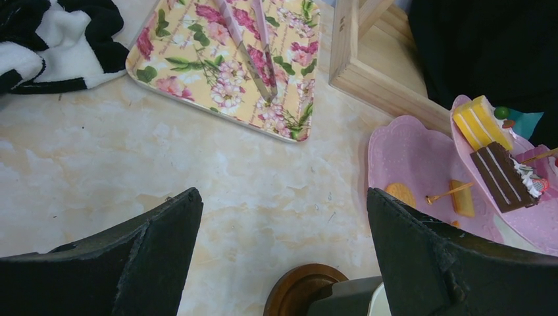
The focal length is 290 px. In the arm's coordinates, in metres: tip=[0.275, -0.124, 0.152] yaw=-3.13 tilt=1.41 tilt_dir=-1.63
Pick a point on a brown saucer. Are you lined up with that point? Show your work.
Brown saucer: pixel (295, 292)
Going straight down, the gripper lands at: (215, 249)
Gap right in the picture ~ 0.079 m
Gap up in the picture ~ -0.034 m
Picture right, in the arm's axes = (cos(yaw), sin(yaw)) = (cos(-3.13), sin(-3.13)) = (-1.000, -0.012)
Picture up, in the arm's axes = (-sin(yaw), cos(yaw)) = (0.012, -1.000)
Move = gap right * picture right + gap up * picture up = 0.079 * (-1.000, -0.012) + (-0.034) * (0.012, -1.000) = (-0.079, 0.033) m
Goal = tip + move = (0.275, -0.124) + (-0.079, 0.033) = (0.196, -0.091) m
Distance to move = sqrt((-0.079)**2 + 0.033**2) = 0.086 m
Lined up (within 0.02 m)? 0.086 >= 0.02, so no
